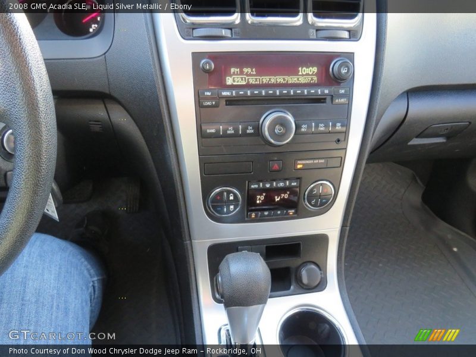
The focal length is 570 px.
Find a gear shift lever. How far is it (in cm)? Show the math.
Position in the image: (243, 293)
Endpoints: (243, 251), (243, 343)
Size in the image = 343 - 251 = 92 px
True size ≈ 10.5 cm
Distance = focal length × true size / size in the image = 570 × 10.5 / 92 = 65.1 cm
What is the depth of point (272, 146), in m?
0.753
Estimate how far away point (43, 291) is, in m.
0.732
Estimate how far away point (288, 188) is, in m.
0.796
